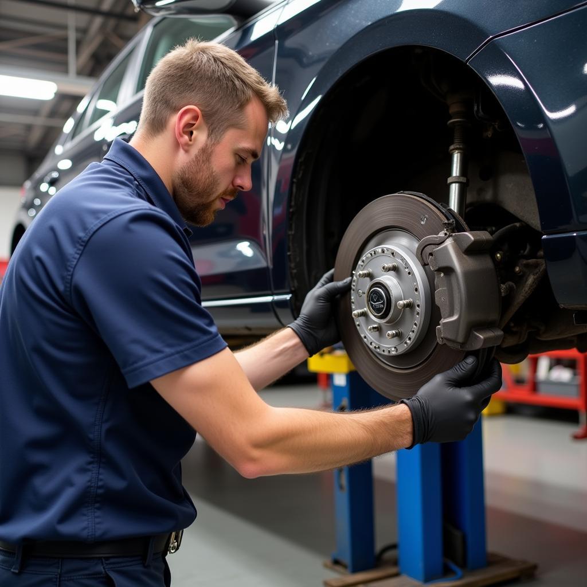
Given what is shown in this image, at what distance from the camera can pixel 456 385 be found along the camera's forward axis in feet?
3.44

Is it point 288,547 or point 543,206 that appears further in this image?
point 288,547

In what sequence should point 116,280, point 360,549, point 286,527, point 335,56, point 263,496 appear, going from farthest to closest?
point 263,496
point 286,527
point 360,549
point 335,56
point 116,280

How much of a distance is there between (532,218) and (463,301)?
271 millimetres

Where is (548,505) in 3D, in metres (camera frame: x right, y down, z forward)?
(1.16, 0.96, 2.93)

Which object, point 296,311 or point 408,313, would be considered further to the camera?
point 296,311

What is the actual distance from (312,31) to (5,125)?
9819 mm

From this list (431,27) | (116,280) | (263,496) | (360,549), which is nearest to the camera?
(116,280)

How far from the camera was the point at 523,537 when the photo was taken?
261 cm

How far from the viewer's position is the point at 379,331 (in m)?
1.17

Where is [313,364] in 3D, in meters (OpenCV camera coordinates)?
(0.08, 0.27, 2.46)

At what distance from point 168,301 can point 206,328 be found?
0.06m

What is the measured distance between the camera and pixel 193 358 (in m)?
0.78

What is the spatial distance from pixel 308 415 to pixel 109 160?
1.58 feet

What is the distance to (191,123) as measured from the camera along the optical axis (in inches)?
37.3

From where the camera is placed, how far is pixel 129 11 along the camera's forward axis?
6.52 meters

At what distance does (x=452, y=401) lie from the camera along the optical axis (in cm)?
102

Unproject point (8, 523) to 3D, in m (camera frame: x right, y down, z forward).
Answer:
(-0.39, 0.31, 0.87)

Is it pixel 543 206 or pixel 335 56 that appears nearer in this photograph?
pixel 543 206

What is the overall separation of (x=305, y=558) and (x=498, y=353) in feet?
4.94

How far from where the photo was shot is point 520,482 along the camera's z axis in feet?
10.8

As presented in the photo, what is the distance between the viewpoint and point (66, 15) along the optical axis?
6660mm

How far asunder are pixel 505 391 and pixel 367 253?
4.15m
